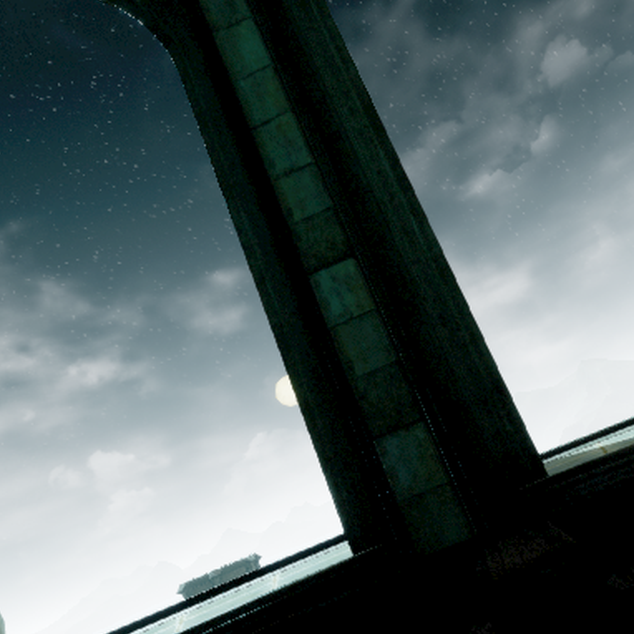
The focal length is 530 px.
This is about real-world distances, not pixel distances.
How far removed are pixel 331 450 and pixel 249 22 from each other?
3282mm

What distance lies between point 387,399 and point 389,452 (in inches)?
12.9

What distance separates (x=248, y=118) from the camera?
13.5 ft

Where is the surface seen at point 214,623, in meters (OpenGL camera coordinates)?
(-0.58, -1.83, -3.13)

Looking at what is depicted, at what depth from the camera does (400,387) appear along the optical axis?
328cm

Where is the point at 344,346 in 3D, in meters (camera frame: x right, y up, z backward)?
(0.21, -0.20, -3.45)

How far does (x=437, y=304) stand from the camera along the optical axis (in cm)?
367

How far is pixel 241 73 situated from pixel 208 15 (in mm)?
578

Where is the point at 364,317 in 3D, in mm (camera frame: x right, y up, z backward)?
(337, -18, -3467)

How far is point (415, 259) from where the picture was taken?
12.5ft

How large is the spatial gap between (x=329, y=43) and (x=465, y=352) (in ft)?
9.15

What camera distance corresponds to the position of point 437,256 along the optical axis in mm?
3805

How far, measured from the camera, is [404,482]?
3120 mm

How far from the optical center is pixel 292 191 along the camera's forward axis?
3856mm

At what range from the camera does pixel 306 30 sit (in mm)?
4513

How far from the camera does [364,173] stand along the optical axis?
4017mm

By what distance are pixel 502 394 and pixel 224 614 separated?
2.22 metres
